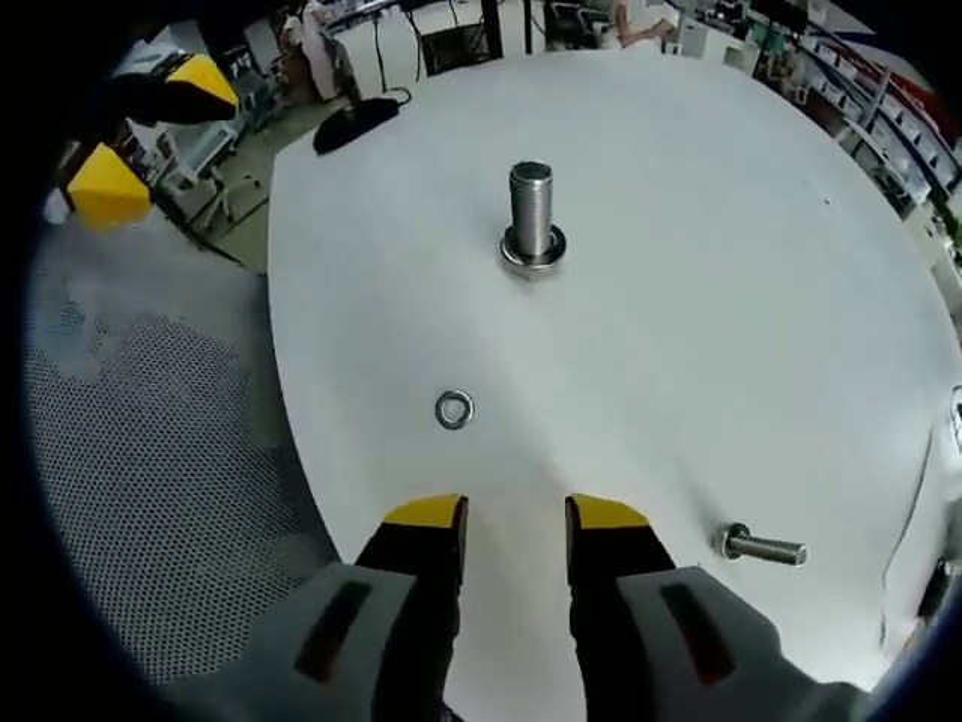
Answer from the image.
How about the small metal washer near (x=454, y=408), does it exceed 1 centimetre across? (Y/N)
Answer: Y
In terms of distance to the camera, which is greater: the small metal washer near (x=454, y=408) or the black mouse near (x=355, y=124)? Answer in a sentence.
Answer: Of the pair the small metal washer near (x=454, y=408) and the black mouse near (x=355, y=124), the one farther out is the black mouse.
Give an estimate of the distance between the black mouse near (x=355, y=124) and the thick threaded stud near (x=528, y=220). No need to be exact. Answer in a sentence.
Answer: Taking depth into account, the black mouse near (x=355, y=124) and the thick threaded stud near (x=528, y=220) are 31 centimetres apart.
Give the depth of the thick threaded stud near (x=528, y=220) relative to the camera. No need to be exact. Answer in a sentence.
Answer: Seen from the camera, the thick threaded stud near (x=528, y=220) lies at a depth of 14 centimetres.
